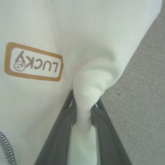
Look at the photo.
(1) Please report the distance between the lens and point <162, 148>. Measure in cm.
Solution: 16.7
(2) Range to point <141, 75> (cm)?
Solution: 14.0
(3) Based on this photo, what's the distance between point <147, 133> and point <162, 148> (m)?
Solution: 0.044
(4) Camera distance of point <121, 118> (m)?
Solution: 0.139
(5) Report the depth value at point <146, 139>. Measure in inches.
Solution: 6.1
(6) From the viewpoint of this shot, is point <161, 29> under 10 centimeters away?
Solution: No.
